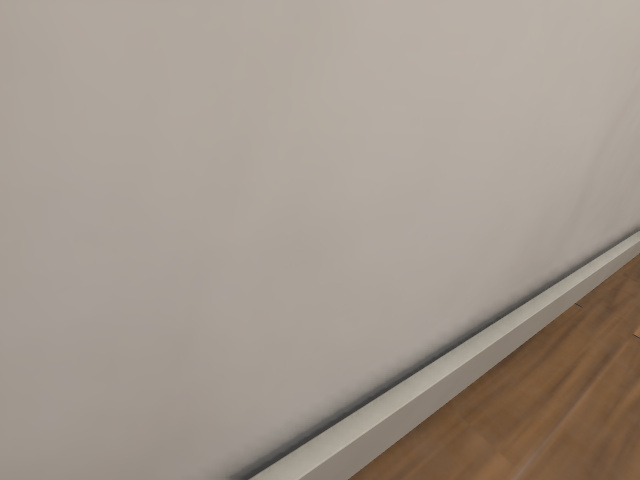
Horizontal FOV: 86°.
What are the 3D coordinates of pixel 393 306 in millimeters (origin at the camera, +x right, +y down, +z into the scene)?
(75, 68, 347)

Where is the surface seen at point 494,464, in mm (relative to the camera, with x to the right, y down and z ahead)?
(250, 322, 489)

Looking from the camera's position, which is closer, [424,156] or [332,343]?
[424,156]

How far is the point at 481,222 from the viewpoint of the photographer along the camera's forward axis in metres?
0.38

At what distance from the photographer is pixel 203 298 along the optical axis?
0.659 feet

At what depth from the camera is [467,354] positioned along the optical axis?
485 millimetres

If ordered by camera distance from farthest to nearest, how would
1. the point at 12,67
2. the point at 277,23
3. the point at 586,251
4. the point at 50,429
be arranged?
the point at 586,251, the point at 50,429, the point at 277,23, the point at 12,67

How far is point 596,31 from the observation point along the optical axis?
0.33m

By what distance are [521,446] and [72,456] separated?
1.917 ft

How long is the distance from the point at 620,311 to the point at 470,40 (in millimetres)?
992

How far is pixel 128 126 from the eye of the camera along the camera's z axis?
0.14 metres

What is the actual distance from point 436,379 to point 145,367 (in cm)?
36.3

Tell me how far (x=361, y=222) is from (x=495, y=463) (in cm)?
46.6

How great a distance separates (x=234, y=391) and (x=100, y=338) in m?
0.12

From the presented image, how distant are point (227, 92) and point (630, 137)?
2.312 ft

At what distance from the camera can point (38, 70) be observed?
0.12 meters

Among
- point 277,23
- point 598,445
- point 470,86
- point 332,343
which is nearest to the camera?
point 277,23

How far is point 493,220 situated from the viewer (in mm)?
395

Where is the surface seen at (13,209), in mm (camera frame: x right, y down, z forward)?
(-116, -12, 129)

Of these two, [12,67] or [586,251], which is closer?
[12,67]

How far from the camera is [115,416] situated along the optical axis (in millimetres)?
203

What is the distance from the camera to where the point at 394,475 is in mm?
458

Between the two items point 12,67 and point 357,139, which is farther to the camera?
point 357,139
